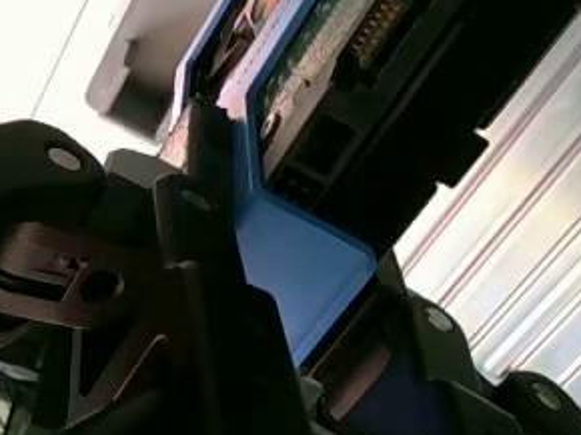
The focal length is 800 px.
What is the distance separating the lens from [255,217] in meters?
0.13

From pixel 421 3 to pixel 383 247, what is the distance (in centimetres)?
4.0

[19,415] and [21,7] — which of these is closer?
[21,7]

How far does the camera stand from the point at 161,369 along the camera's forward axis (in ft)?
0.30

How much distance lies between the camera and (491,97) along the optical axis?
0.399 feet

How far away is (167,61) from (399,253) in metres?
0.20

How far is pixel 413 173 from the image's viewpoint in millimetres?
127

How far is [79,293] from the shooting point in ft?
0.35

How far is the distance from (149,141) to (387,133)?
36.4cm

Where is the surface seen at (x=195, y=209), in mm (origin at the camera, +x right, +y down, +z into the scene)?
(-14, -1, 112)

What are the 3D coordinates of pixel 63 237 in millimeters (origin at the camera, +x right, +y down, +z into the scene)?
(-30, 3, 103)

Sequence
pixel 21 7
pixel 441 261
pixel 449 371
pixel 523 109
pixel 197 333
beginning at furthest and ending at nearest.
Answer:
1. pixel 441 261
2. pixel 523 109
3. pixel 21 7
4. pixel 449 371
5. pixel 197 333

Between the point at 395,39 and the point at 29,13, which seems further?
the point at 29,13

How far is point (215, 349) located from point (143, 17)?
1.231 ft

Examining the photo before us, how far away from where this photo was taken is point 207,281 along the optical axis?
0.10 meters

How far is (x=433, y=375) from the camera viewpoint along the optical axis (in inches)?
4.40

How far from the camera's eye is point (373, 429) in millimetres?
115

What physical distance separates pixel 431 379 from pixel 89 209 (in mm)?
53

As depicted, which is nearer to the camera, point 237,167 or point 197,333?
point 197,333

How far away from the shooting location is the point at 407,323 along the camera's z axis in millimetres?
124

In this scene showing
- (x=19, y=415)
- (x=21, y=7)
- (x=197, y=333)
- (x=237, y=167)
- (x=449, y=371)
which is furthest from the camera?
(x=19, y=415)

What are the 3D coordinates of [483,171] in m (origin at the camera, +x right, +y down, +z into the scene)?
(0.118, -0.028, 0.503)
